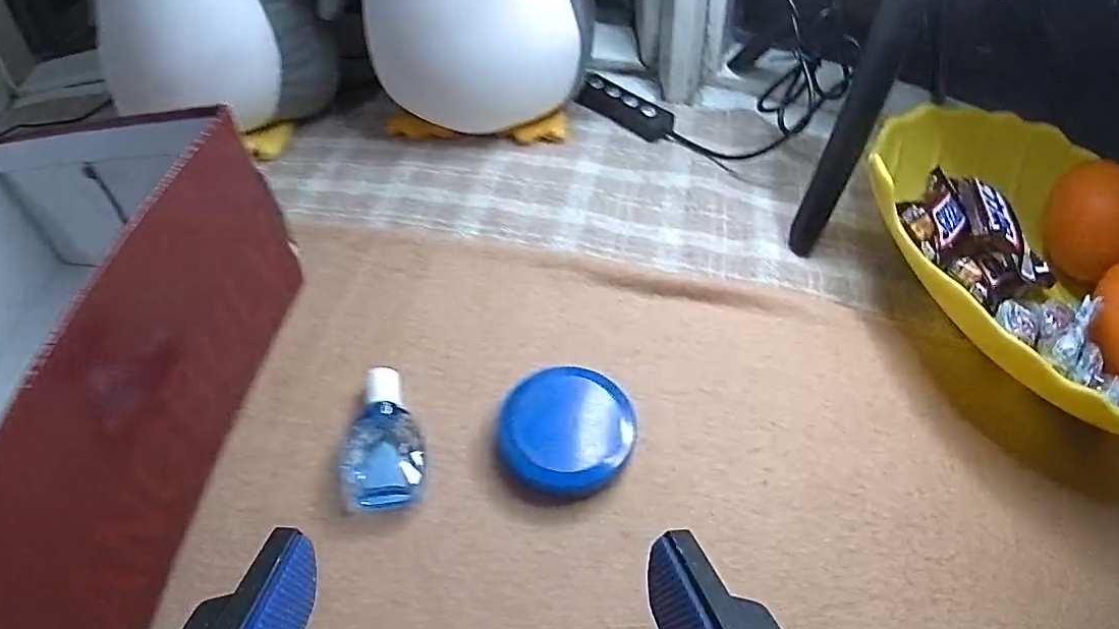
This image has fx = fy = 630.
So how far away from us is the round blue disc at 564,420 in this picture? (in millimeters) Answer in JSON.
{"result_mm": 224}

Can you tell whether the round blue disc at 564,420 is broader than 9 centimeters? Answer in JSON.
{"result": false}

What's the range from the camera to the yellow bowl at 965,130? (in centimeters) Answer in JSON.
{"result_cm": 26.0}

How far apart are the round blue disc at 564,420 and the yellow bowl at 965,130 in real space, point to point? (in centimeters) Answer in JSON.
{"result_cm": 29.6}

